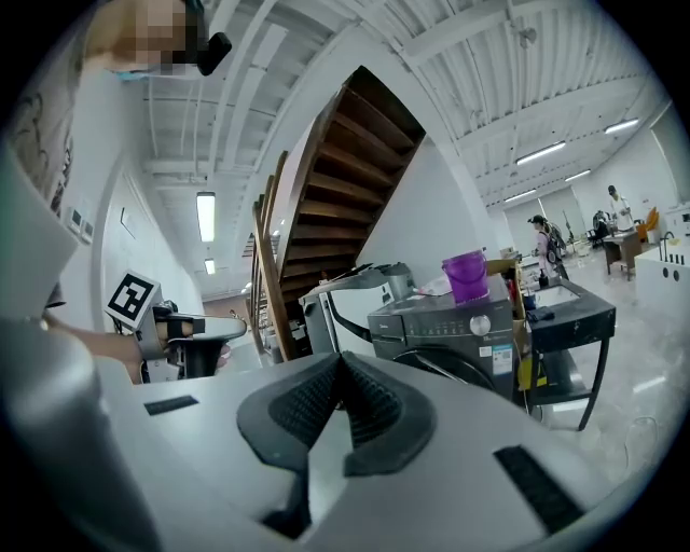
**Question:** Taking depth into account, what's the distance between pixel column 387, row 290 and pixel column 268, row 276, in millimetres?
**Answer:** 1321 mm

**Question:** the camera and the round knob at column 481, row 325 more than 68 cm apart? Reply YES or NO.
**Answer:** NO

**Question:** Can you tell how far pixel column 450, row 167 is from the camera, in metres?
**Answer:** 1.402 m

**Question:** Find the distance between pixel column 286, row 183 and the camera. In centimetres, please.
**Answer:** 146.5 cm

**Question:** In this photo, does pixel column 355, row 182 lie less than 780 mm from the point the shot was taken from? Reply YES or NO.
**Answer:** NO

